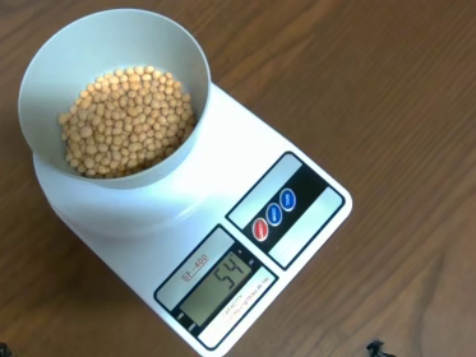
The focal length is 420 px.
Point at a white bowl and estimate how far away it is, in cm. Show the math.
Position in the image: (114, 94)
Edge pixels: (24, 73), (202, 117)
Apparent size = √((202 - 24)² + (117 - 73)²) = 183 px
Real size ≈ 11.8 cm
Depth = focal length × real size / apparent size = 420 × 11.8 / 183 = 27.1 cm
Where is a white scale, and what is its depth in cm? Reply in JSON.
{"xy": [206, 236], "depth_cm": 28.6}
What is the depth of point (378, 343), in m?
0.278
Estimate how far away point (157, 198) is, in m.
0.280
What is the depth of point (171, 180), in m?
0.282
